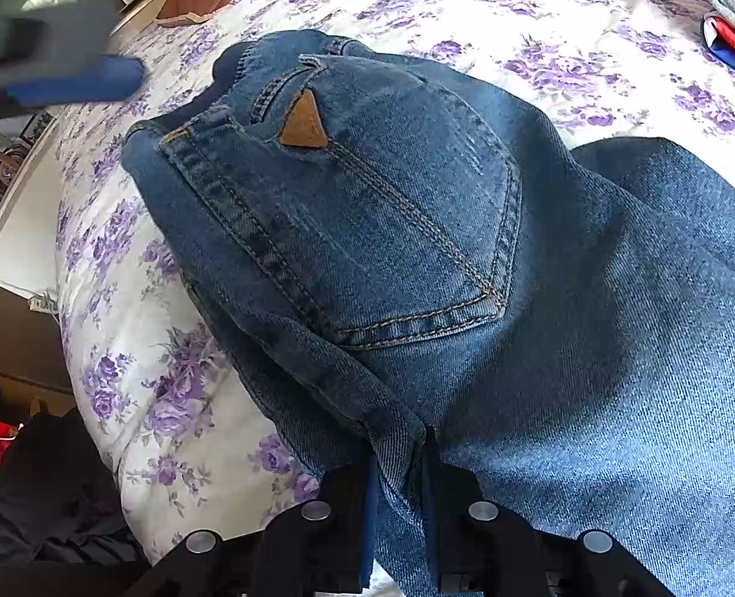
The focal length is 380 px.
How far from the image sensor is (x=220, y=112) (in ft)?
0.40

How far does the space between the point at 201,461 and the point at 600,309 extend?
0.560ft

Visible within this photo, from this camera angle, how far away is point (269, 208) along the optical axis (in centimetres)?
11.4

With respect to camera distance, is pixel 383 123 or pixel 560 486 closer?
pixel 560 486

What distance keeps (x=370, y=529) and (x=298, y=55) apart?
197 mm

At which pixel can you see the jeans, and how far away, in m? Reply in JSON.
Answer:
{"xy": [518, 295], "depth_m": 0.109}

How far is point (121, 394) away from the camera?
183mm

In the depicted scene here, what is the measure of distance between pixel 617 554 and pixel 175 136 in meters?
0.17

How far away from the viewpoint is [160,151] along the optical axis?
0.369 feet

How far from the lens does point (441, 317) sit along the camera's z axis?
10.9 cm

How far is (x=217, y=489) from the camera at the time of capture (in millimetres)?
141

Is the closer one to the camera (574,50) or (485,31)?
(574,50)

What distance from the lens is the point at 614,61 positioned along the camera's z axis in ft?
0.52

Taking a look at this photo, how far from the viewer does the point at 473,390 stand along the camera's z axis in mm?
105

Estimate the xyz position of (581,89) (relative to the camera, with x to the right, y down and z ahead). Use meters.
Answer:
(0.113, -0.121, 0.159)

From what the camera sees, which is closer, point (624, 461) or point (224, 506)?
point (624, 461)

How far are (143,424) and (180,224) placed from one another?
12.4cm

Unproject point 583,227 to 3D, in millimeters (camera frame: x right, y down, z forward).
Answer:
(67, -24, 102)
